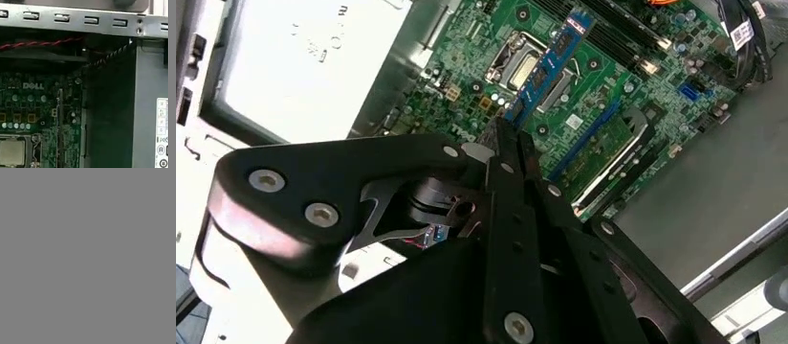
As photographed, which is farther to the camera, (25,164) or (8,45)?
(25,164)

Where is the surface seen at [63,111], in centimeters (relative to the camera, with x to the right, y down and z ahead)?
(-2.6, 3.5, 35.3)

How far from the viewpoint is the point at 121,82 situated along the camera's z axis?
26.2 cm

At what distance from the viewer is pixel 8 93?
345 mm

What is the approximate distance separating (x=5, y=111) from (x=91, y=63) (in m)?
0.122

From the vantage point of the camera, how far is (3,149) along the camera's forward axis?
33.3 cm

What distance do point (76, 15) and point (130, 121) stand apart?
0.095 meters

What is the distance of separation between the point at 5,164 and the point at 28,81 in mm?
107

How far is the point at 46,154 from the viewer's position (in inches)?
13.79

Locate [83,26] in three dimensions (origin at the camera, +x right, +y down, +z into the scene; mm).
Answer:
(-1, -42, 212)

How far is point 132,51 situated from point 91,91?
0.124m

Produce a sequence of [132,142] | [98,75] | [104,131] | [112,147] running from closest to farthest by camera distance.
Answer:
[132,142]
[112,147]
[104,131]
[98,75]

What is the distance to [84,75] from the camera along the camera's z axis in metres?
0.374

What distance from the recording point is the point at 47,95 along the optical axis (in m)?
0.357

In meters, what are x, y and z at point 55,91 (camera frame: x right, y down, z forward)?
(-0.037, 0.010, 0.360)

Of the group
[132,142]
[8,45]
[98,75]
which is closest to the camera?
[8,45]

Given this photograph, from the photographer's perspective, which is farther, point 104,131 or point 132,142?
point 104,131

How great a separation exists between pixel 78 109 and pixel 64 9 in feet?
0.588

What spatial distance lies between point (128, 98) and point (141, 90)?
1.5 cm

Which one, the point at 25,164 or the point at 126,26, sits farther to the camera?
the point at 25,164

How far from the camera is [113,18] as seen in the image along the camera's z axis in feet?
0.715

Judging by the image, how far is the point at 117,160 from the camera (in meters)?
0.258

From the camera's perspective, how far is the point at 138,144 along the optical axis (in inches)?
9.09
